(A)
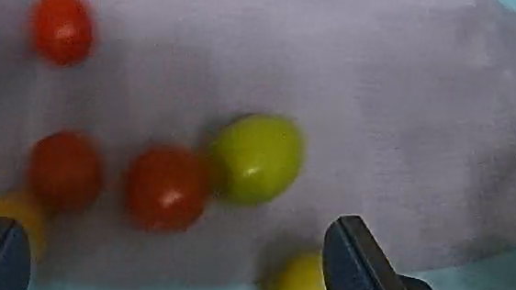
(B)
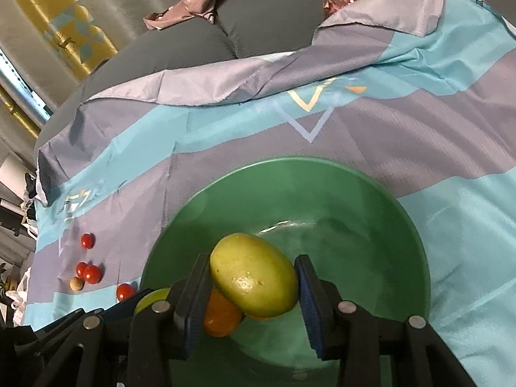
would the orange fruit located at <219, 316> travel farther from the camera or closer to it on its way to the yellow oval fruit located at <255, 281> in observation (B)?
Closer.
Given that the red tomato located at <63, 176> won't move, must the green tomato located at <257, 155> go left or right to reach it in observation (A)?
Left.
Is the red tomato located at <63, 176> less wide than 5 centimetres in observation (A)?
Yep.
